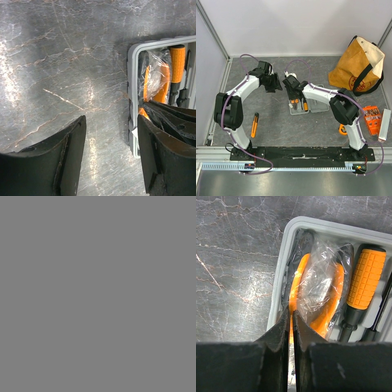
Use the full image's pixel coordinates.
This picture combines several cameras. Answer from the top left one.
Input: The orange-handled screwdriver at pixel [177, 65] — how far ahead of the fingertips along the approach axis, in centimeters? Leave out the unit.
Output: 10.4
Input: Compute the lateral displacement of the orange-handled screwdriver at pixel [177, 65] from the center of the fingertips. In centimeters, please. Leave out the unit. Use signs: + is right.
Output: 9.4
